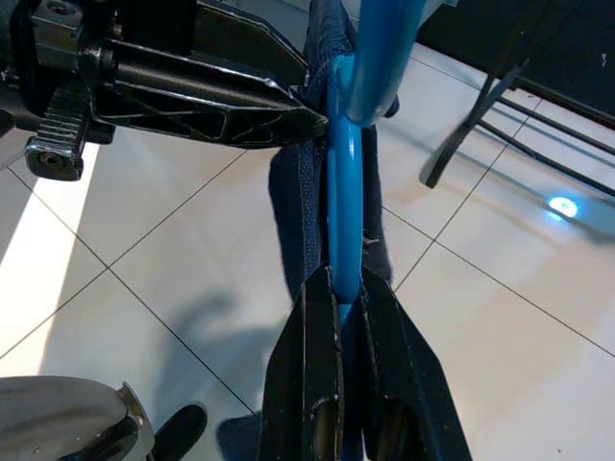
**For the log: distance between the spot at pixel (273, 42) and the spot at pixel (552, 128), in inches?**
approx 43.6 inches

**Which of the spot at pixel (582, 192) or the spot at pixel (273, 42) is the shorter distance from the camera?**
That's the spot at pixel (273, 42).

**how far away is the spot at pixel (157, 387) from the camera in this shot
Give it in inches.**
It's roughly 30.2 inches from the lens.

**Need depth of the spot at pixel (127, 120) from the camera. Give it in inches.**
Its depth is about 4.3 inches.

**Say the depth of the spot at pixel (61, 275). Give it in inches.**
Its depth is about 34.7 inches.

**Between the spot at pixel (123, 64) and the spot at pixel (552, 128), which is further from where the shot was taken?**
The spot at pixel (552, 128) is further.

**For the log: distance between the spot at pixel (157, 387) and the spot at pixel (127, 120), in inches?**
approx 31.1 inches

